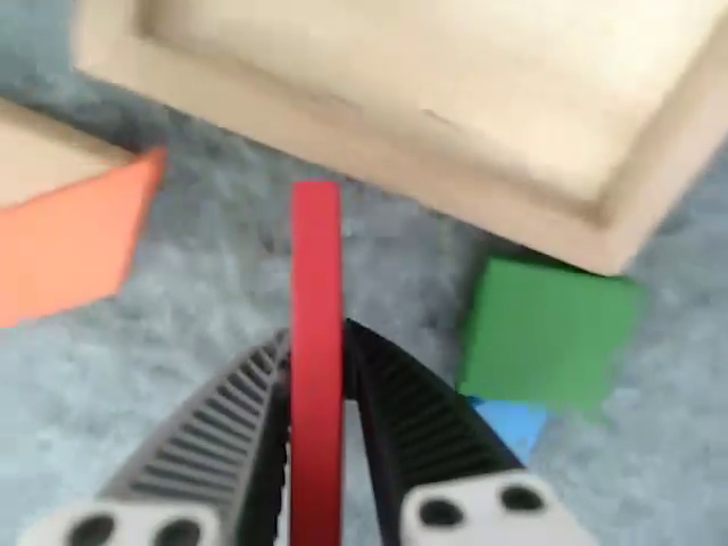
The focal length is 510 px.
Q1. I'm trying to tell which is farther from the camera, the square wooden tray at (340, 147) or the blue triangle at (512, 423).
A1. The blue triangle.

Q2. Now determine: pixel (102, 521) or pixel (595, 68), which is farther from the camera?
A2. Pixel (595, 68).

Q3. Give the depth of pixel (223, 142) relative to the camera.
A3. 4.4 inches.

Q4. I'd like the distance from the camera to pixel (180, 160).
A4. 4.5 inches.

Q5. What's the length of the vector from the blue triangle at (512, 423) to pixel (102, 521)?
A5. 4.3 inches.

